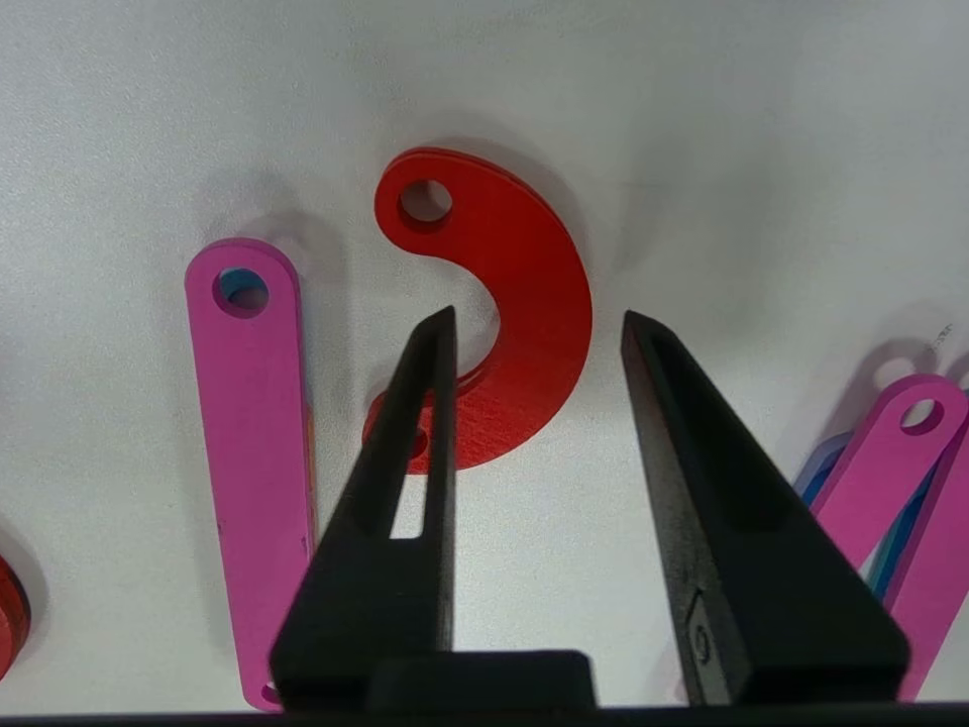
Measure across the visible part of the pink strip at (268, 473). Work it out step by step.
Physical size ≈ 2.1 cm
Opposite edges: (211, 480), (309, 469)
Size in the image = √((309 - 211)² + (480 - 469)²) = 99 px
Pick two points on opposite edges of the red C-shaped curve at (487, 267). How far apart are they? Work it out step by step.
Physical size ≈ 6.0 cm
Opposite edges: (449, 151), (540, 428)
Size in the image = √((540 - 449)² + (428 - 151)²) = 292 px
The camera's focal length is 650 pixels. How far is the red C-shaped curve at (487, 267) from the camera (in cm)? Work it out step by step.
Distance = focal length × physical size / size in the image = 650 × 6.0 / 292 = 13.4 cm
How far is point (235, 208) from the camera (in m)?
0.121
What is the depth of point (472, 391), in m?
0.136
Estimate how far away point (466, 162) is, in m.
0.115
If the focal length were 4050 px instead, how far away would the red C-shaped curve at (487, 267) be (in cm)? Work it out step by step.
Distance = focal length × physical size / size in the image = 4050 × 6.0 / 292 = 83.2 cm
